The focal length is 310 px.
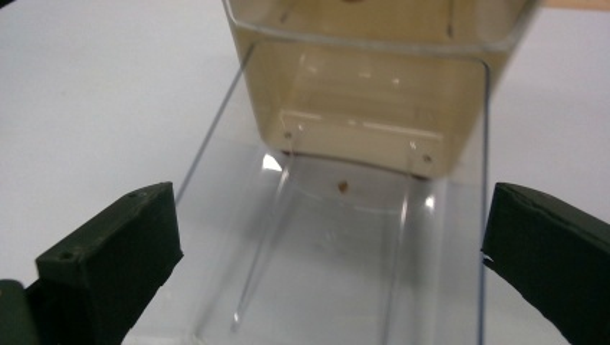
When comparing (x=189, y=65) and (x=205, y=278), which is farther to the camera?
(x=189, y=65)

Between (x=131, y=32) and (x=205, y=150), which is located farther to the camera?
(x=131, y=32)

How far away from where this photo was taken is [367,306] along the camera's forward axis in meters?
0.167

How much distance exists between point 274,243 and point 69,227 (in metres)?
0.145

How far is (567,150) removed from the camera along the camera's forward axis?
0.701 ft

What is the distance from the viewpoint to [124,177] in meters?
0.237

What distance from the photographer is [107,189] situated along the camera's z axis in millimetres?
232

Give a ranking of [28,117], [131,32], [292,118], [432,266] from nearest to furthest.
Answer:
1. [432,266]
2. [292,118]
3. [28,117]
4. [131,32]

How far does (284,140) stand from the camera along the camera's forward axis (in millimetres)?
229

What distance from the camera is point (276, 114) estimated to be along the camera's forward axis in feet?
0.727

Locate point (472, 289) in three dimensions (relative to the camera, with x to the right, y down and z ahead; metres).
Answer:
(0.091, 0.063, 0.168)

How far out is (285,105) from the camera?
0.719 feet

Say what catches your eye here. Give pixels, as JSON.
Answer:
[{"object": "clear panel", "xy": [338, 243]}]

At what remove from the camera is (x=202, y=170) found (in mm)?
233

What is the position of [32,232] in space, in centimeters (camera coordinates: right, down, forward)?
(-18.9, 4.2, 21.5)

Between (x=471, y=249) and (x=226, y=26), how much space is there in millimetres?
334

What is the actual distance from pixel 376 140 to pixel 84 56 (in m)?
0.346

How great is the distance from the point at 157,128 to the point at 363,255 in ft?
0.652
